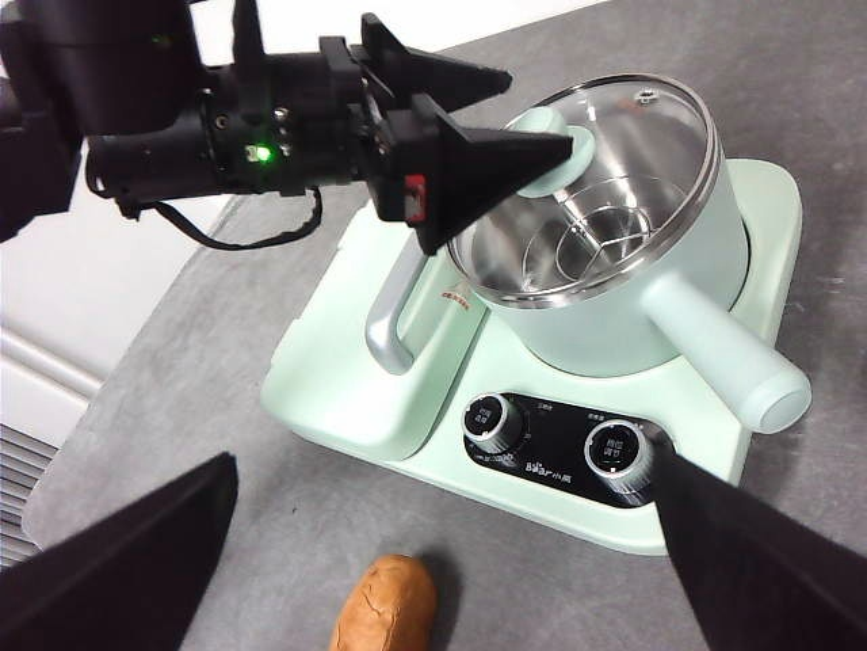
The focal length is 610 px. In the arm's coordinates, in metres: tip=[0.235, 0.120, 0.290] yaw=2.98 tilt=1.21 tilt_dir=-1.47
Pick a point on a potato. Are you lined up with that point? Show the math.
Potato: pixel (386, 616)
Where the gripper would land if lowered vertically: below the image
Error right in the image ≈ -0.185 m
Error up in the image ≈ 0.064 m
Image right, in the arm's axes = (cos(yaw), sin(yaw)) = (cos(2.98), sin(2.98)) = (-0.987, 0.161)
Image up, in the arm's axes = (-sin(yaw), cos(yaw)) = (-0.161, -0.987)
Move = error right × image right + error up × image up = -0.185 × (-0.987, 0.161) + 0.064 × (-0.161, -0.987) = (0.172, -0.093) m
Goal = tip + move = (0.235, 0.120) + (0.172, -0.093) = (0.407, 0.027) m
Length of the move = √(0.172² + (-0.093)²) = 0.196 m
Lined up (within 0.02 m)? 0.196 ≥ 0.02, so no
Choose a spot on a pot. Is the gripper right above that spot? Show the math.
Pot: pixel (633, 301)
Where the gripper would land if lowered vertically: below the image
Error right in the image ≈ 0.019 m
Error up in the image ≈ 0.154 m
Image right, in the arm's axes = (cos(yaw), sin(yaw)) = (cos(2.98), sin(2.98)) = (-0.987, 0.161)
Image up, in the arm's axes = (-sin(yaw), cos(yaw)) = (-0.161, -0.987)
Move = error right × image right + error up × image up = 0.019 × (-0.987, 0.161) + 0.154 × (-0.161, -0.987) = (-0.044, -0.149) m
Goal = tip + move = (0.235, 0.120) + (-0.044, -0.149) = (0.191, -0.029) m
Length of the move = √((-0.044)² + (-0.149)²) = 0.155 m
Lined up (within 0.02 m)? 0.155 ≥ 0.02, so no
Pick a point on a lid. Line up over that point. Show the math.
Lid: pixel (552, 250)
Where the gripper would land if lowered vertically: below the image
Error right in the image ≈ -0.018 m
Error up in the image ≈ 0.223 m
Image right, in the arm's axes = (cos(yaw), sin(yaw)) = (cos(2.98), sin(2.98)) = (-0.987, 0.161)
Image up, in the arm's axes = (-sin(yaw), cos(yaw)) = (-0.161, -0.987)
Move = error right × image right + error up × image up = -0.018 × (-0.987, 0.161) + 0.223 × (-0.161, -0.987) = (-0.018, -0.223) m
Goal = tip + move = (0.235, 0.120) + (-0.018, -0.223) = (0.217, -0.103) m
Length of the move = √((-0.018)² + (-0.223)²) = 0.224 m
Lined up already (within 0.02 m)? 0.224 ≥ 0.02, so no
